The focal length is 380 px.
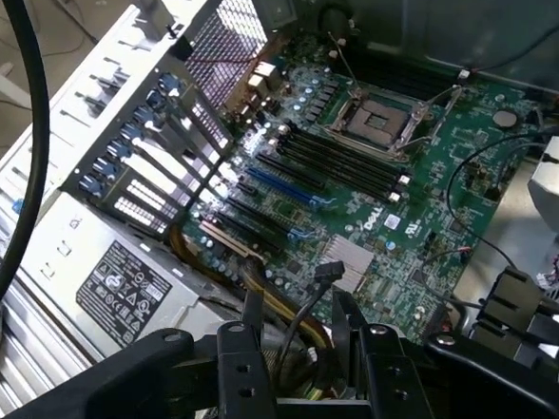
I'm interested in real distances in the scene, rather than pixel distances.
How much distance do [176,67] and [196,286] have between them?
21.0 cm

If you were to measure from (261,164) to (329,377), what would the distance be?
24.5 centimetres

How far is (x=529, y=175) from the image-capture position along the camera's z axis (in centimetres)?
35.9

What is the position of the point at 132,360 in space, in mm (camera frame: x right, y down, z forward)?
(-35, 36, 89)

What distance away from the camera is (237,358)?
89 mm

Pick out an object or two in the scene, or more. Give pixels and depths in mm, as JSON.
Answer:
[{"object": "motherboard", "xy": [346, 193], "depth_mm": 394}]

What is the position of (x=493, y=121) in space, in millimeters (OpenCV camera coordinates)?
(216, -89, 378)

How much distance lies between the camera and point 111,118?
0.317 metres

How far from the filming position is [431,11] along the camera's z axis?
365 mm

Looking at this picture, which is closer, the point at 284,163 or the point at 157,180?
the point at 157,180

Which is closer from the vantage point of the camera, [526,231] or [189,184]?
[526,231]

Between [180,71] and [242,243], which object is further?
[242,243]

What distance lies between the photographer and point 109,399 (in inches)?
3.11

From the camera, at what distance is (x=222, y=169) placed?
0.449 m

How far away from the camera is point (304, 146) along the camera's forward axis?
1.399ft

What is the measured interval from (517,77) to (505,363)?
0.377 meters

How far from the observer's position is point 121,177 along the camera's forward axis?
343 mm

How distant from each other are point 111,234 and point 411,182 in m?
0.282
